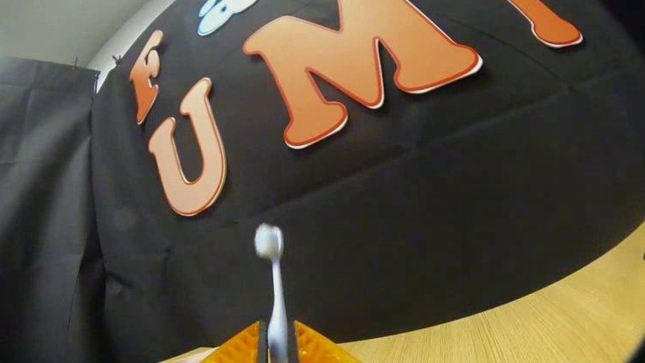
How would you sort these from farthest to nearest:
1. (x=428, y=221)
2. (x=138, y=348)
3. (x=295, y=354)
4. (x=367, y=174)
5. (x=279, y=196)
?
(x=138, y=348) > (x=279, y=196) > (x=367, y=174) > (x=428, y=221) > (x=295, y=354)

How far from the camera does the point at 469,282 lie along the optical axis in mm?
341

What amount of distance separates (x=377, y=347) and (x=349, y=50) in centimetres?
52.9

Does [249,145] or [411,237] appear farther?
[249,145]

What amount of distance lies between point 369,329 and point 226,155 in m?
0.456

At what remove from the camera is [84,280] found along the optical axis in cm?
55.8

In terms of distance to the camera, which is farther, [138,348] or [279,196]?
[138,348]

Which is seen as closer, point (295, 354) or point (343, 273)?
point (295, 354)

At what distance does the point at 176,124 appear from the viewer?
2.056 ft

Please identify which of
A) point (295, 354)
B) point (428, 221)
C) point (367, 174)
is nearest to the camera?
point (295, 354)

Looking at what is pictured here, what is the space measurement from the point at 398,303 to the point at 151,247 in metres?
0.650

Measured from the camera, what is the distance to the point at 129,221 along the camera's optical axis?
68.2 centimetres

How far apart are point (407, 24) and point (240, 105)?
362mm

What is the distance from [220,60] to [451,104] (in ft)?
1.619

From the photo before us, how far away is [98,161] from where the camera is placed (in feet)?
2.444

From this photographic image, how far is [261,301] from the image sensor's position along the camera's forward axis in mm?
488

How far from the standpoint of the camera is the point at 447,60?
13.95 inches

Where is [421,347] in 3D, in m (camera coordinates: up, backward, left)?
(-0.244, -0.296, -0.147)

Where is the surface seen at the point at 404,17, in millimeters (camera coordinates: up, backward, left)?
(311, -377, -152)

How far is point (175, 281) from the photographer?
1.966 feet

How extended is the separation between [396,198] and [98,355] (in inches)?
36.37

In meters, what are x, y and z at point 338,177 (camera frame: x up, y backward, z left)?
(0.007, -0.433, -0.025)

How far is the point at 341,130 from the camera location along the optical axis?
0.431 meters
